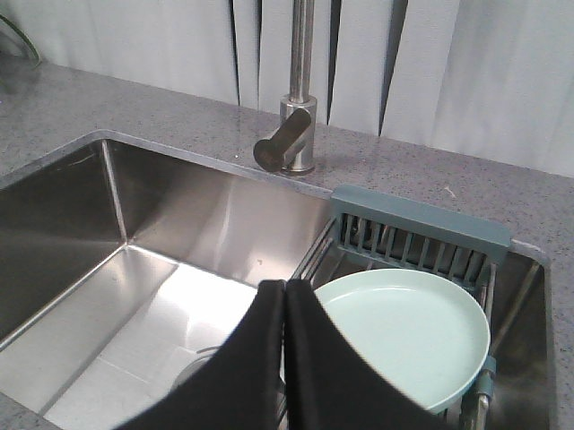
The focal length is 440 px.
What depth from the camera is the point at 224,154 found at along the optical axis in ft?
1.941

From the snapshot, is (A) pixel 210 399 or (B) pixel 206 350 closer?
(A) pixel 210 399

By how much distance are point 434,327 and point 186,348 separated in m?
0.331

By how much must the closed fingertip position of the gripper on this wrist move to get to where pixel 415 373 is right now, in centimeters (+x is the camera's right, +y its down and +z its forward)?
(10.4, 10.8, 24.1)

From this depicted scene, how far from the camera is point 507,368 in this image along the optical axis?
15.85 inches

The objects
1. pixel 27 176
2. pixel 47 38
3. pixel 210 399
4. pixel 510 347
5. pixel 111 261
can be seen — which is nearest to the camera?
pixel 210 399

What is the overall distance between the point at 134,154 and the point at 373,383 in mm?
618

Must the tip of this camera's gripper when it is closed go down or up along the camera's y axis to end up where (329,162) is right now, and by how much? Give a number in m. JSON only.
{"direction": "up", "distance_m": 0.082}

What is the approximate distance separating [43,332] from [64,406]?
11.8cm

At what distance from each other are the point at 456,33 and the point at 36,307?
654 mm

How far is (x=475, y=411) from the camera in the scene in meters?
0.319

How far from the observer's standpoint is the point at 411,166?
1.906 feet

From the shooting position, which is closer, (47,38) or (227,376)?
(227,376)

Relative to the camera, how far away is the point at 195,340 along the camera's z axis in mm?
593

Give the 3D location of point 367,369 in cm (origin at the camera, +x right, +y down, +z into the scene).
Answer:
(1.4, 2.9, 7.7)

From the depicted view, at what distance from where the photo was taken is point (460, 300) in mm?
401

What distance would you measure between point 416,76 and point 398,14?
0.080 meters

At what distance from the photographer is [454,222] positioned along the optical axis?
1.556ft

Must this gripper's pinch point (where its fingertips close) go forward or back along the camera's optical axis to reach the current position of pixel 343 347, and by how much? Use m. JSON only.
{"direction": "back", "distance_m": 0.037}

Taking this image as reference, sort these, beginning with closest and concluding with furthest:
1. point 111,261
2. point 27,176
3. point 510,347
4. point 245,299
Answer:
point 510,347 → point 27,176 → point 245,299 → point 111,261

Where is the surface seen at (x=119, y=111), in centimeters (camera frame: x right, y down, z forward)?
(-26.1, -14.2, 69.9)

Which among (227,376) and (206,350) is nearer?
(227,376)

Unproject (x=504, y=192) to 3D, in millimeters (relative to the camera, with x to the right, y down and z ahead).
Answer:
(258, -12, 532)

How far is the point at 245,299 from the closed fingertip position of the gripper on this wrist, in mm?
540

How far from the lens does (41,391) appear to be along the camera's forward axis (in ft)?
1.745

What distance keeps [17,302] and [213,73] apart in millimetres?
435

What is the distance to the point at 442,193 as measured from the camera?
528mm
